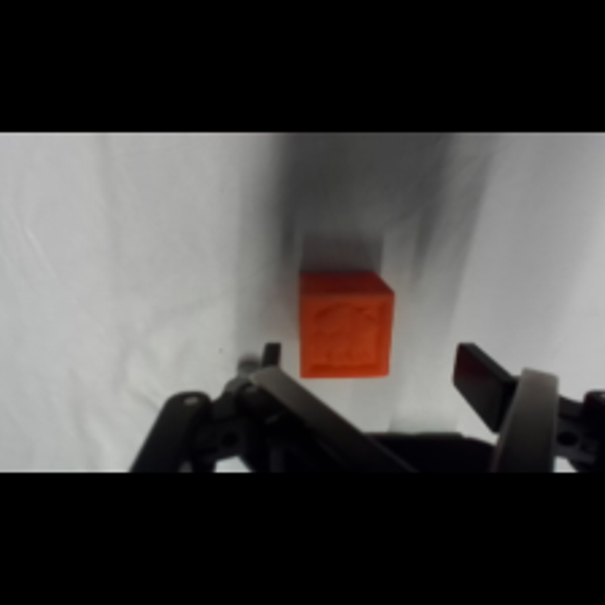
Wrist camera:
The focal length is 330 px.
Identify the one closer to the camera: the spot at pixel column 311, row 311 or the tabletop @ column 122, row 271.
a) the tabletop @ column 122, row 271
b) the spot at pixel column 311, row 311
Answer: b) the spot at pixel column 311, row 311
From where this photo was taken, how far away is the red cube @ column 347, row 322?
a) 19 cm
b) 42 cm
c) 9 cm
d) 4 cm
Answer: a) 19 cm
How far does the camera sit from the spot at pixel column 182, row 228?
a) 127 cm
b) 40 cm
c) 71 cm
d) 22 cm
Answer: d) 22 cm
How far is the tabletop @ column 122, row 271 to the spot at pixel column 519, row 236?
a) 28 cm
b) 15 cm
c) 4 cm
d) 8 cm
Answer: a) 28 cm
